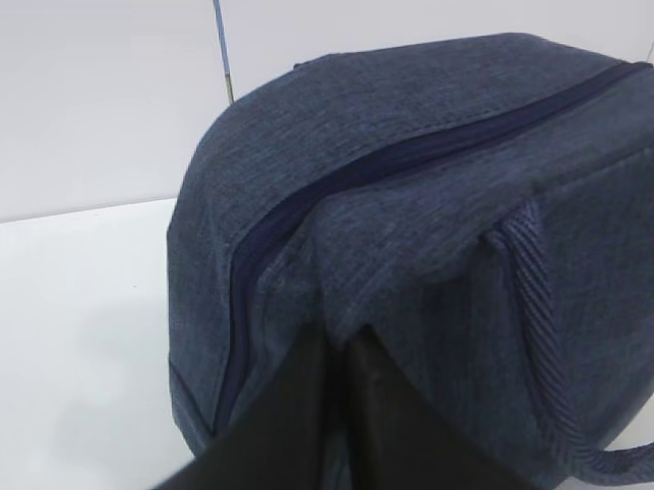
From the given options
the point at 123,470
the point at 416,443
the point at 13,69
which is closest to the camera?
the point at 416,443

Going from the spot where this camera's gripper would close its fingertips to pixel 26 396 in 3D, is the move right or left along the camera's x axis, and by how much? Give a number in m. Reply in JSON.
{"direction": "left", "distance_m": 0.172}

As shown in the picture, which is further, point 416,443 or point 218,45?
point 218,45

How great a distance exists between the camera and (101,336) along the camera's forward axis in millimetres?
318

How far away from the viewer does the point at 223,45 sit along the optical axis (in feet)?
1.235

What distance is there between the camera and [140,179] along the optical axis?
43.2cm

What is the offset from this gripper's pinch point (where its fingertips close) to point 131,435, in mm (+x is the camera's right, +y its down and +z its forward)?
(-106, 78, 148)

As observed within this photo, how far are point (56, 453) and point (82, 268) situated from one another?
0.462 ft

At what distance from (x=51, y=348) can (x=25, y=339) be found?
2.1 cm

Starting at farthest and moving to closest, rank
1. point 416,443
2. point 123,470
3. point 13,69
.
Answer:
point 13,69 → point 123,470 → point 416,443

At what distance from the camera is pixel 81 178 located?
424 mm

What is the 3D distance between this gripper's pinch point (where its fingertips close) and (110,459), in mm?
197

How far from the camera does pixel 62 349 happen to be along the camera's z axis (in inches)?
12.23

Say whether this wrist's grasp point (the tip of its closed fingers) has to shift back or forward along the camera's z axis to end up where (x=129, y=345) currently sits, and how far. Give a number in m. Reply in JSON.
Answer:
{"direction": "forward", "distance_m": 0.192}

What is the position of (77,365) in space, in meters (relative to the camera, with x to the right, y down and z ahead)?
(-0.149, 0.082, 0.302)

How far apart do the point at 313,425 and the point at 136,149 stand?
38.8 cm

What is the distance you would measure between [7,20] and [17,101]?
6.0 cm

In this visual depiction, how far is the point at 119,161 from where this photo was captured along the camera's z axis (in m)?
0.422

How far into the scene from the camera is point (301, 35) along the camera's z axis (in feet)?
1.264

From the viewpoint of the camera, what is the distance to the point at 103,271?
364 mm

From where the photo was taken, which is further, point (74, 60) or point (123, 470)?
point (74, 60)

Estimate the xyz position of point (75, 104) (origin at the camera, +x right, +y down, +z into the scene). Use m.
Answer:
(-0.192, -0.095, 0.387)

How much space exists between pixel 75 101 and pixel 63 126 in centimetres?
2.4

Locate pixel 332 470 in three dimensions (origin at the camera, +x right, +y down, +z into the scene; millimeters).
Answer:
(1, 49, 102)

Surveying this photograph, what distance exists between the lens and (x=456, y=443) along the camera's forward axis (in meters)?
0.070

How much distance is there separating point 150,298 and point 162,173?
13.2 cm

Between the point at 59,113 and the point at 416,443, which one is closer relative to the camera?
the point at 416,443
